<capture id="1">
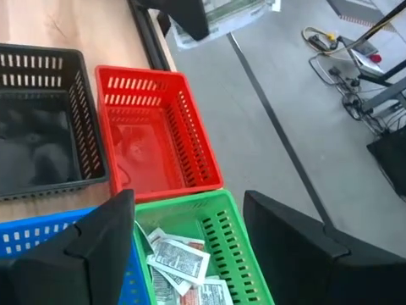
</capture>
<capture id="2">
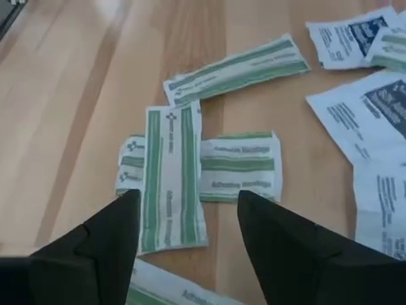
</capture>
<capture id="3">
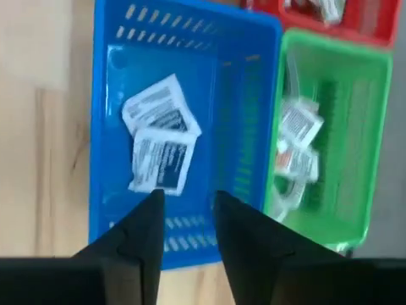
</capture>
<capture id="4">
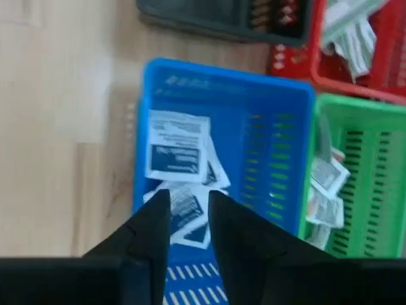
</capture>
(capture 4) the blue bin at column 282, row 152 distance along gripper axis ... 0.083m
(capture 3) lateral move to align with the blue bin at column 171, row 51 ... left by 0.005m
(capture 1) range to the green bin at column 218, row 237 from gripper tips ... 0.201m
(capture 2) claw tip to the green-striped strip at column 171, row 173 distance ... 0.041m
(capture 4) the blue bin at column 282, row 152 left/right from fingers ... right by 0.072m
